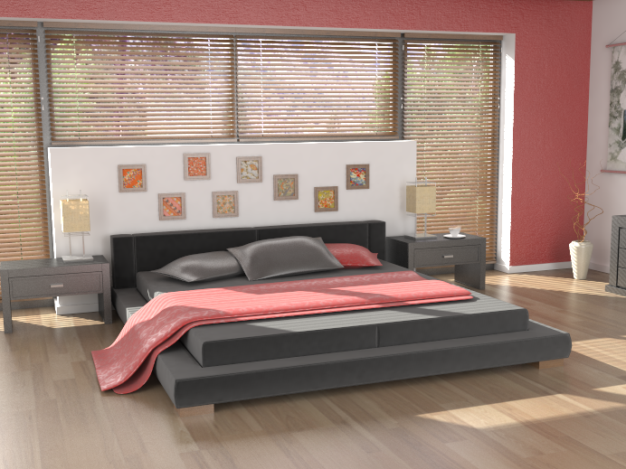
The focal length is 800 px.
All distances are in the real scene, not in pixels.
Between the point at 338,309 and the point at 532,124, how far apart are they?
11.7ft

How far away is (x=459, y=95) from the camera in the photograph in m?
7.07

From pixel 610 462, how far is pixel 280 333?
63.0 inches

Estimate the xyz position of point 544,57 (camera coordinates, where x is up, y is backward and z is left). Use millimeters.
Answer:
(1556, -7113, -2029)

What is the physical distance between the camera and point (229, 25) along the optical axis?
617 cm

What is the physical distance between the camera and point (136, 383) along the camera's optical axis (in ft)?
13.4

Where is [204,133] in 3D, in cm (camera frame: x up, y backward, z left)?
(79, -628, 85)

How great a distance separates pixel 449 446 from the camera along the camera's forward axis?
3.31 meters

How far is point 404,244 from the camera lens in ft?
20.7

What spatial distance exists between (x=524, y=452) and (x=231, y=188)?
347cm

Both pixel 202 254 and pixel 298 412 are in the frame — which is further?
pixel 202 254

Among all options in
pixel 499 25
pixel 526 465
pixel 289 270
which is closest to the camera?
pixel 526 465

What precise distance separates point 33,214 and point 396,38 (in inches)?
129

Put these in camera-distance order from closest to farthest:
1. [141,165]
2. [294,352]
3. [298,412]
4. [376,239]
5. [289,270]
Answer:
[298,412] < [294,352] < [289,270] < [141,165] < [376,239]

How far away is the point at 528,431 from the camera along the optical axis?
3.47m

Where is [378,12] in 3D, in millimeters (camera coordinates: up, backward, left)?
(1791, -6507, -527)

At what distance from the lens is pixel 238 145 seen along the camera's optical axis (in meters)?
6.12

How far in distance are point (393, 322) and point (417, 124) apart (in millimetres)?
3159

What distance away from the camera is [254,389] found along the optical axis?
3760 mm

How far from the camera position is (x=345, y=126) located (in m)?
6.70

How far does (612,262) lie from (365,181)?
2050mm

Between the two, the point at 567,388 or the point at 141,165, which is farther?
the point at 141,165

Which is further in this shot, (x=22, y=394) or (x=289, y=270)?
(x=289, y=270)
